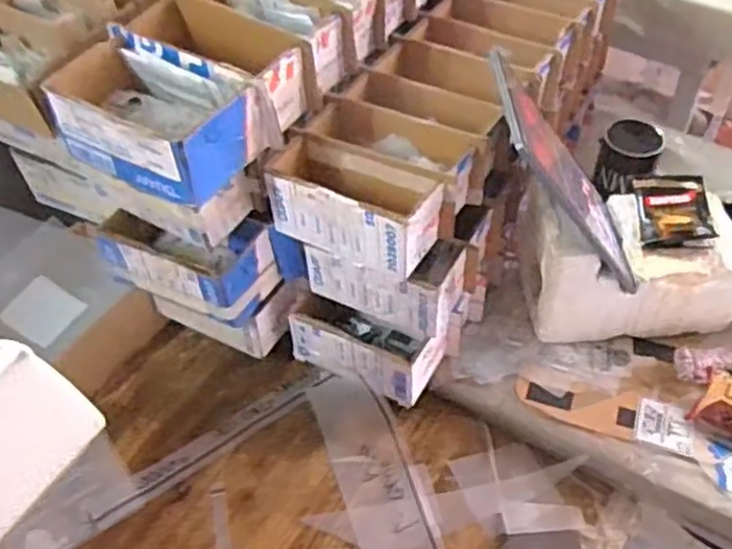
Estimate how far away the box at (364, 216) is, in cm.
72.6
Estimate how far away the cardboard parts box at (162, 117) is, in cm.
68.0
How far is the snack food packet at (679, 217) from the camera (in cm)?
85.2
